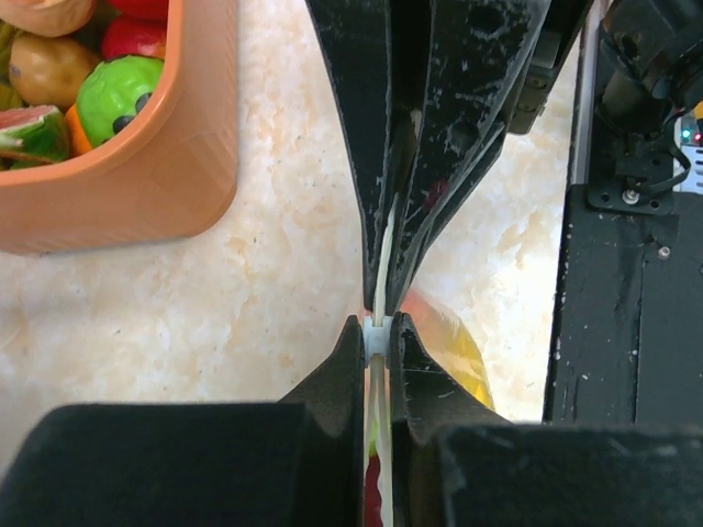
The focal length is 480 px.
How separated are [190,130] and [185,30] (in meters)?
0.062

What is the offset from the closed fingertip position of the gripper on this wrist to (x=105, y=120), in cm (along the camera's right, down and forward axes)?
(-16.6, -11.1, 16.2)

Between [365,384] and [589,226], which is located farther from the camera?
[589,226]

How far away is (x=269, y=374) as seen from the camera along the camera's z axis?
394 mm

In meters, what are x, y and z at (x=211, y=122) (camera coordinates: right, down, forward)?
(-0.103, -0.105, 0.358)

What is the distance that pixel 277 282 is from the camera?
1.361 ft

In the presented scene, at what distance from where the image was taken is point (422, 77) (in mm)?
113

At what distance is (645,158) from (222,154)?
0.354m

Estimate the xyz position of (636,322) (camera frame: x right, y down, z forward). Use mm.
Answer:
(227, 47, 362)

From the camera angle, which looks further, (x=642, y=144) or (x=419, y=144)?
(x=642, y=144)

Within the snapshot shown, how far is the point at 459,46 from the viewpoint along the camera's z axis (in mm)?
99

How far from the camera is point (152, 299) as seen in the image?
0.426m

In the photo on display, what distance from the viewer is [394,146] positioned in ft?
0.427

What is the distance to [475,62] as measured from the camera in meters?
0.101

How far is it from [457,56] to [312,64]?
1.340 feet

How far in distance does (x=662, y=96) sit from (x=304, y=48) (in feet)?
1.073

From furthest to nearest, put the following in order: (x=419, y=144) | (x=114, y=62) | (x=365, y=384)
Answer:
(x=114, y=62), (x=419, y=144), (x=365, y=384)

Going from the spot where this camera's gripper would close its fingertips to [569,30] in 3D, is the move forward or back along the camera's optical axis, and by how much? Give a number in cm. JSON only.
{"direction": "back", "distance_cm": 2.1}

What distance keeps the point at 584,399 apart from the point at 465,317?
0.361 feet

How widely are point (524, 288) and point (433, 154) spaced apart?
0.959 feet

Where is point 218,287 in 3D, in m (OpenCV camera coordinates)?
(-0.115, 0.021, 0.421)

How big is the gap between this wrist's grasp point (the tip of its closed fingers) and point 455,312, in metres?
0.251

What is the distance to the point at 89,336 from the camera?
0.424 meters

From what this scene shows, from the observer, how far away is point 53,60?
37.8 centimetres

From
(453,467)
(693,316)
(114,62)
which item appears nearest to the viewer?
(453,467)

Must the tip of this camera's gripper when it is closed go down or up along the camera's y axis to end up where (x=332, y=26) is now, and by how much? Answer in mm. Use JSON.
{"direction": "up", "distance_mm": 73}

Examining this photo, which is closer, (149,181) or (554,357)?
(149,181)
